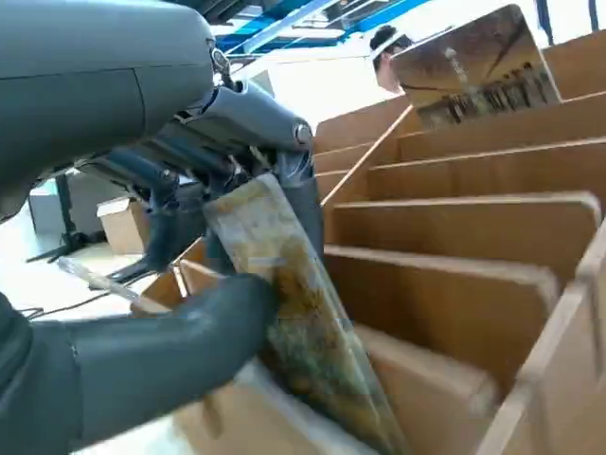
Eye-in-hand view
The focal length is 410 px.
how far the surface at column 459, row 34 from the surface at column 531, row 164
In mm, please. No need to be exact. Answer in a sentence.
From the surface at column 459, row 34 to the surface at column 531, row 164 it is 70 mm.
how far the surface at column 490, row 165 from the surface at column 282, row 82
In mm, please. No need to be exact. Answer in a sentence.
From the surface at column 490, row 165 to the surface at column 282, row 82 it is 385 mm.
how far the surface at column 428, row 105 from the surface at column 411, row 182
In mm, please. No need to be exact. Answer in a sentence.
From the surface at column 428, row 105 to the surface at column 411, row 182 it is 52 mm.
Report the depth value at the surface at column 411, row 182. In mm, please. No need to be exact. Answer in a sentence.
By my estimate, the surface at column 411, row 182 is 172 mm from the camera.
